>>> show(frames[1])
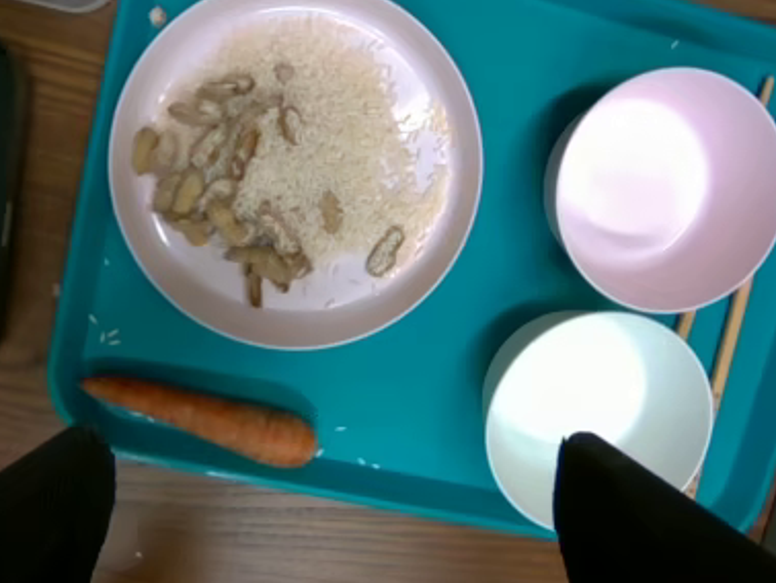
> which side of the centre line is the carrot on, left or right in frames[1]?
Left.
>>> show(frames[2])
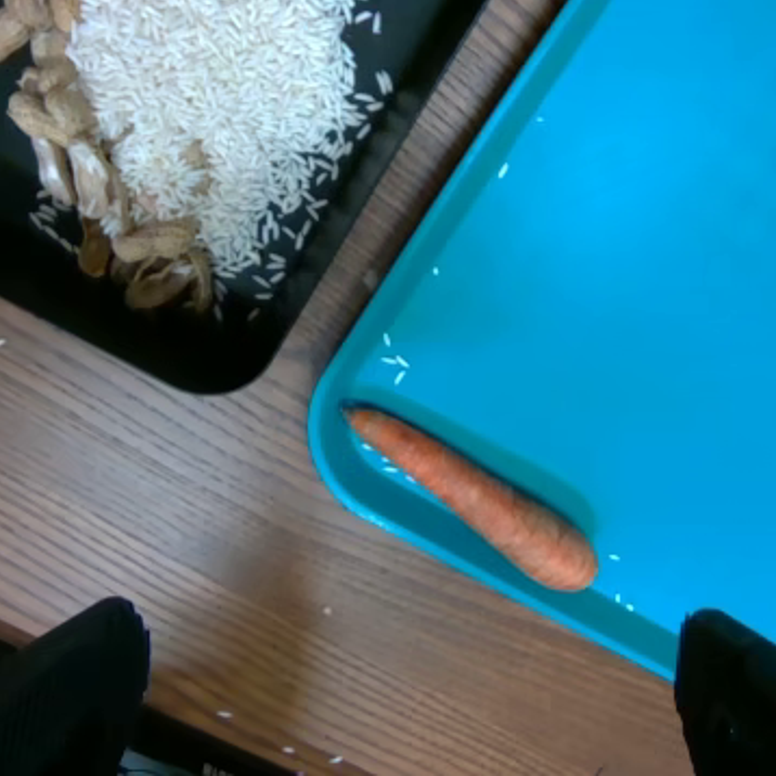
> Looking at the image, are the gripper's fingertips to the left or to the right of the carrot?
Left.
